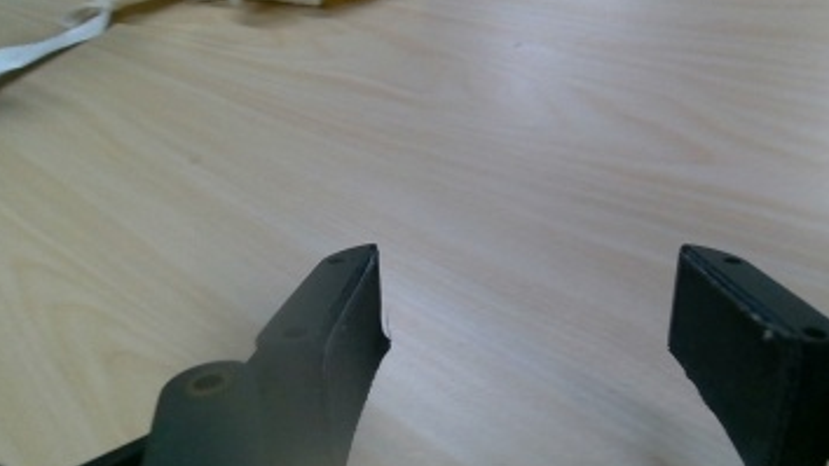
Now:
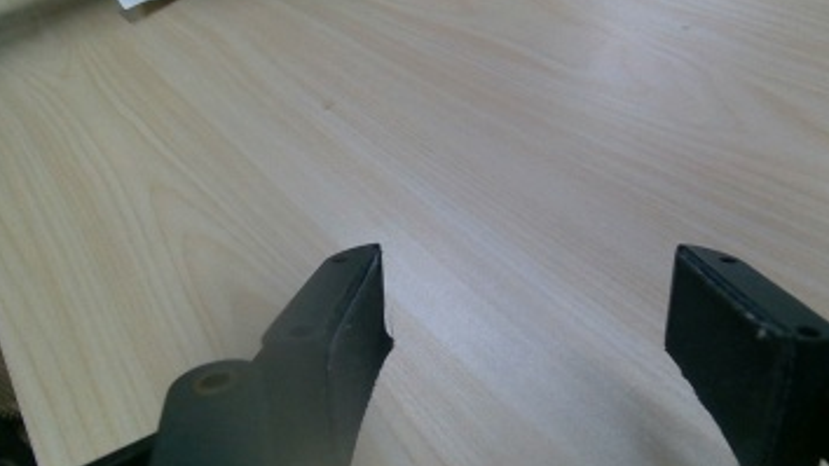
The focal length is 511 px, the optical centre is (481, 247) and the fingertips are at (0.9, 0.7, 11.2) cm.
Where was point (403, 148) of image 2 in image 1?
[270, 190]
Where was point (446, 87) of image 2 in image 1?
[308, 128]
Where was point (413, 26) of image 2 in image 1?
[275, 76]
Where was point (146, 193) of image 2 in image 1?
[10, 272]
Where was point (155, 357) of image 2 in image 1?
[27, 431]
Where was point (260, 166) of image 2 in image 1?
[129, 227]
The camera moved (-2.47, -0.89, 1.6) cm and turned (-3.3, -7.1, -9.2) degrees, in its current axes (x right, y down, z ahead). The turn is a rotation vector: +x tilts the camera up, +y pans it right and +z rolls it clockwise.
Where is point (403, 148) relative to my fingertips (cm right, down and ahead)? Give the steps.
Same point in image 1: (270, 190)
Lens distortion: small
Corrected for the turn = (270, 190) rotated by (3.3, 7.1, 9.2) degrees = (353, 136)
Shift in x = 353 - 403 = -50 px
Pixels from centre = 353 - 481 = -128 px
Depth = (focal length * move right - pixels from centre * move ahead) / shift = (511 * (-2.47) - (-128) * 1.6) / (-50) = (-1262.17 - (-204.8)) / (-50) = -1057.37 / (-50) = 21.1 cm
Right of the camera = (x - centre x) * depth / focal length = (403 - 481) * 21.1 / 511 = -3.2 cm
Down from the camera = (y - centre y) * depth / focal length = (148 - 247) * 21.1 / 511 = -4.1 cm
Offset = (right, down, depth) - fingertips = (-3.2, -4.1, 21.1) - (0.9, 0.7, 11.2) = (-4.1, -4.8, 9.9) cm
If I closed now, would that point be between the fingertips? no
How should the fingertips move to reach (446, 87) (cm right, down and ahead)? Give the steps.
Same point in image 1: (308, 128)
Lens distortion: small
Corrected for the turn = (308, 128) rotated by (3.3, 7.1, 9.2) degrees = (397, 80)
Shift in x = 397 - 446 = -49 px
Pixels from centre = 397 - 481 = -84 px
Depth = (focal length * move right - pixels from centre * move ahead) / shift = (511 * (-2.47) - (-84) * 1.6) / (-49) = (-1262.17 - (-134.4)) / (-49) = -1127.77 / (-49) = 23.0 cm
Right of the camera = (x - centre x) * depth / focal length = (446 - 481) * 23.0 / 511 = -1.6 cm
Down from the camera = (y - centre y) * depth / focal length = (87 - 247) * 23.0 / 511 = -7.2 cm
Offset = (right, down, depth) - fingertips = (-1.6, -7.2, 23.0) - (0.9, 0.7, 11.2) = (-2.5, -7.9, 11.8) cm
If I closed now, would that point be between the fingertips? no
